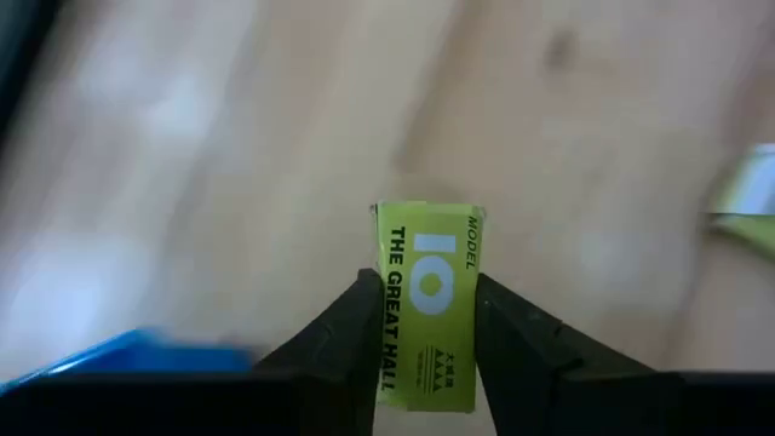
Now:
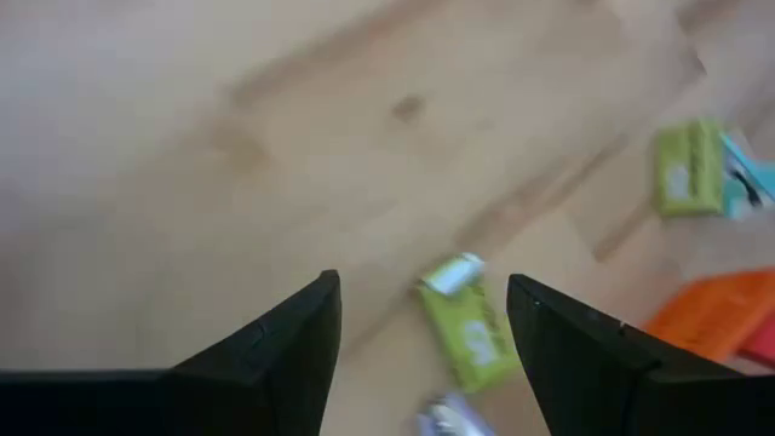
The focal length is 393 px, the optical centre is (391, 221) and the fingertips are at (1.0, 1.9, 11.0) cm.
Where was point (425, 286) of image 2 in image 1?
[727, 216]
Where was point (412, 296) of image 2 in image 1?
[716, 234]
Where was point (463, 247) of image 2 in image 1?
[745, 143]
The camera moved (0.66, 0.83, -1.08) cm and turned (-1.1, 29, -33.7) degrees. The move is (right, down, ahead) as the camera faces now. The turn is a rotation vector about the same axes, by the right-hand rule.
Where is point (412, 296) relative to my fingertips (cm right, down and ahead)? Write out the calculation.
Same point in image 1: (716, 234)
Lens distortion: small, but the point shifts too little to triangulate reliably
Depth ≈ 18.1 cm
Right of the camera = (x - centre x) × depth / focal length = (412 - 391) × 18.1 / 393 = 1.0 cm
Down from the camera = (y - centre y) × depth / focal length = (296 - 221) × 18.1 / 393 = 3.5 cm
Offset = (right, down, depth) - fingertips = (1.0, 3.5, 18.1) - (1.0, 1.9, 11.0) = (0.0, 1.6, 7.1) cm
Between the fingers? no
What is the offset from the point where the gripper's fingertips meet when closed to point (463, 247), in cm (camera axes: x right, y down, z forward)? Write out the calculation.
Same point in image 1: (745, 143)
Lens distortion: small
Corrected for the turn = (745, 143) rotated by (1.1, -29, 33.7) degrees = (480, 266)
Shift in y = 266 - 247 = 19 px
Pixels from centre = 266 - 221 = 45 px
Depth = (focal length × move down - pixels from centre × move ahead) / shift = (393 × 0.83 - 45 × (-1.08)) / 19 = (326.19 - (-48.6)) / 19 = 374.79 / 19 = 19.7 cm
Right of the camera = (x - centre x) × depth / focal length = (463 - 391) × 19.7 / 393 = 3.6 cm
Down from the camera = (y - centre y) × depth / focal length = (247 - 221) × 19.7 / 393 = 1.3 cm
Offset = (right, down, depth) - fingertips = (3.6, 1.3, 19.7) - (1.0, 1.9, 11.0) = (2.6, -0.6, 8.7) cm
Between the fingers? no
